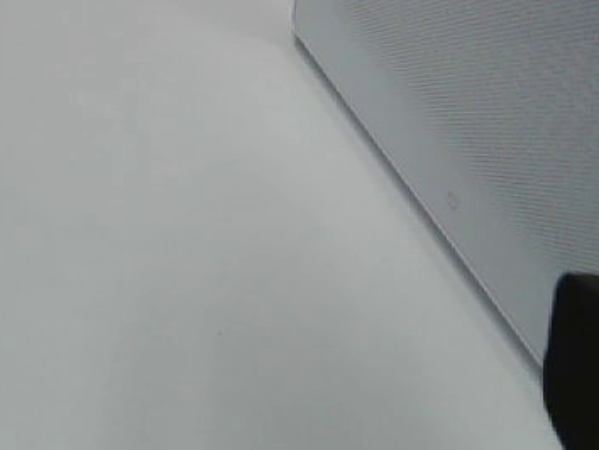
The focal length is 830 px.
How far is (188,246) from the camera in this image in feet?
1.43

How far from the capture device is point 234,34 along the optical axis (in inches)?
21.04

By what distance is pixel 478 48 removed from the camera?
0.35 meters

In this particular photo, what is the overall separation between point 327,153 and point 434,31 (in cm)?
12.2

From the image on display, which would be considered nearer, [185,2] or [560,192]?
[560,192]

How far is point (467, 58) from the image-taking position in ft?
1.17

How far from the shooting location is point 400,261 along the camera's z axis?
1.443 ft

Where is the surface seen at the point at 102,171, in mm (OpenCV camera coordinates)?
(-110, -29, 460)

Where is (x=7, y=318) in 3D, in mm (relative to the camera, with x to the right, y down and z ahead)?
(-141, 45, 403)

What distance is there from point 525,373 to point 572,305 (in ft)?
0.99

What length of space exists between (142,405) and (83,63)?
0.754 feet

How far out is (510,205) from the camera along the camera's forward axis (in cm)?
36.9

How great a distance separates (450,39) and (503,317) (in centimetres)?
13.8

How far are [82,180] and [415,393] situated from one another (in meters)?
0.21

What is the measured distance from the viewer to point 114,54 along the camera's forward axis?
51.6 centimetres

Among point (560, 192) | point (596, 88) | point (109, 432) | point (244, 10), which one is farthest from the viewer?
point (244, 10)

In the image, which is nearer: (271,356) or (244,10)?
(271,356)

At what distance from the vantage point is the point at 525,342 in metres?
0.40

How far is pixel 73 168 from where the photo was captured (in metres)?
0.46

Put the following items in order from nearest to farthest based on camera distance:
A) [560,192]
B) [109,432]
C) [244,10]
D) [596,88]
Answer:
[596,88]
[560,192]
[109,432]
[244,10]

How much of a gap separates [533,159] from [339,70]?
0.581ft

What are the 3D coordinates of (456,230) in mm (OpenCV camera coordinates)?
(77, 2, 424)

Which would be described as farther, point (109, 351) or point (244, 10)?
point (244, 10)
